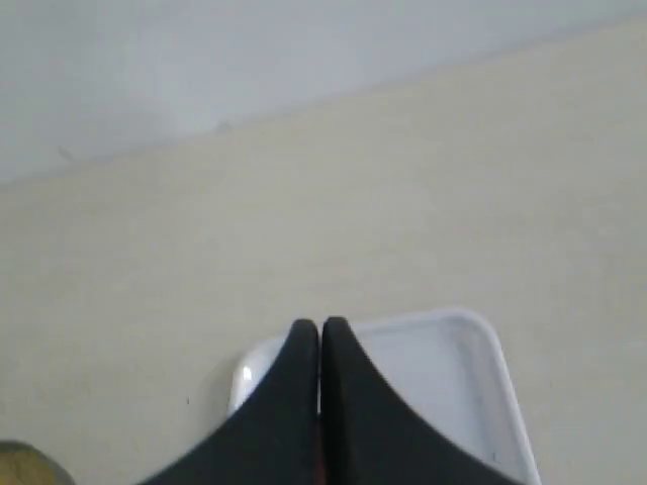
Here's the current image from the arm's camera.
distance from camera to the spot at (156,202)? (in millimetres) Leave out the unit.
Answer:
616
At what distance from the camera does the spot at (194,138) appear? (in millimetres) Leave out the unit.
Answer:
667
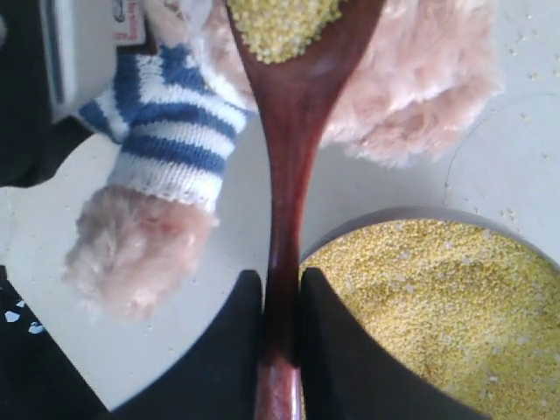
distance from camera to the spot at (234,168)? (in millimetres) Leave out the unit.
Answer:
273
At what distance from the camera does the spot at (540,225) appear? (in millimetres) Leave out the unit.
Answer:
233
